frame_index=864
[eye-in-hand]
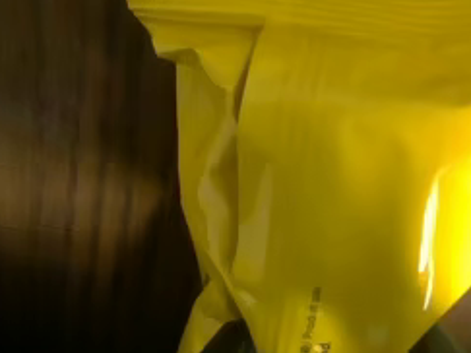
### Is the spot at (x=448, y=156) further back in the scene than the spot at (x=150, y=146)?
no

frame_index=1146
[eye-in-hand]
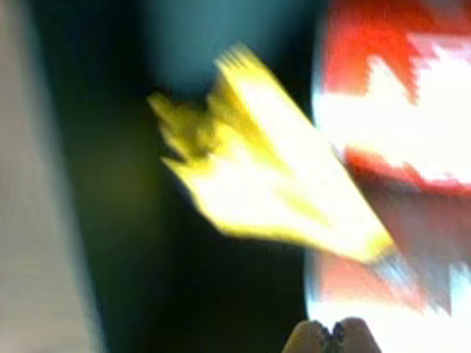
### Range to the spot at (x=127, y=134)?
25.0 cm

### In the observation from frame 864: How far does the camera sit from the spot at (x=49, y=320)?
14.5 cm

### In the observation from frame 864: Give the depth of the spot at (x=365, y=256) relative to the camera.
7.1 cm

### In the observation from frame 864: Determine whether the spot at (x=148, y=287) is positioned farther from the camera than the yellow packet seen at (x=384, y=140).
yes

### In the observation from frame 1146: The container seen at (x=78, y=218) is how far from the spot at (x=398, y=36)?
12.4 cm

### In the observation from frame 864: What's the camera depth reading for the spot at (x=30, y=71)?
10.6 cm

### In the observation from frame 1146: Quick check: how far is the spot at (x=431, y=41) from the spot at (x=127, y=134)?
12.9 cm

